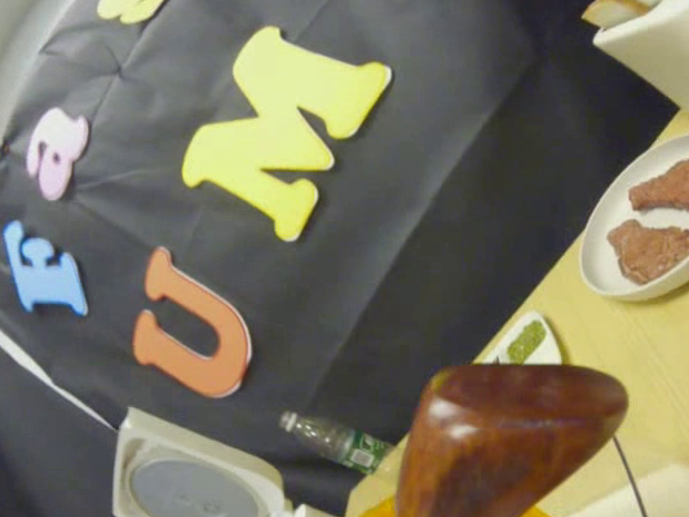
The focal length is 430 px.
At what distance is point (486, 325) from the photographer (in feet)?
2.064

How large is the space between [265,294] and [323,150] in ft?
0.998

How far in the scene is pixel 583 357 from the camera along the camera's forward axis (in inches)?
13.66

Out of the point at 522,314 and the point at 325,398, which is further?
the point at 325,398

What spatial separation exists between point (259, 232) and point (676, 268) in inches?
25.34

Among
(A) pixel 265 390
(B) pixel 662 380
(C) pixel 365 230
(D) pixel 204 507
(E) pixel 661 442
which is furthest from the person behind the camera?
(A) pixel 265 390

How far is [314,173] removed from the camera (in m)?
0.679

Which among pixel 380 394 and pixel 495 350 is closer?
pixel 495 350

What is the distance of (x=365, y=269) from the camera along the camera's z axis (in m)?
0.676

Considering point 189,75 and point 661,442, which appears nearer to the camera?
point 661,442

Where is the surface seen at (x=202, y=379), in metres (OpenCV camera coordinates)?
(-0.312, 0.271, 0.804)

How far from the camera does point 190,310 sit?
0.805 meters

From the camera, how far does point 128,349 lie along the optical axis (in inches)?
33.17

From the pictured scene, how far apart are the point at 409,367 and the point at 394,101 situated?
0.499m

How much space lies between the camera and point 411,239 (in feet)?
2.093

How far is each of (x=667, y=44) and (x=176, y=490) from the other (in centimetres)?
78.2

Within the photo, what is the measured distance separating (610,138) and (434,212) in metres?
0.307

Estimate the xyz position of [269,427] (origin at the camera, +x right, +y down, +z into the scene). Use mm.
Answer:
(-167, 374, 763)

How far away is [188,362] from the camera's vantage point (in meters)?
0.811

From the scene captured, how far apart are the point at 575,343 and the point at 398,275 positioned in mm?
328

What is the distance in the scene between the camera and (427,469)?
0.065m

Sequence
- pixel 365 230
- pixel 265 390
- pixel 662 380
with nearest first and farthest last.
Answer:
1. pixel 662 380
2. pixel 365 230
3. pixel 265 390

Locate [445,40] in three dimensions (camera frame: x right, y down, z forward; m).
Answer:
(0.127, -0.389, 0.544)
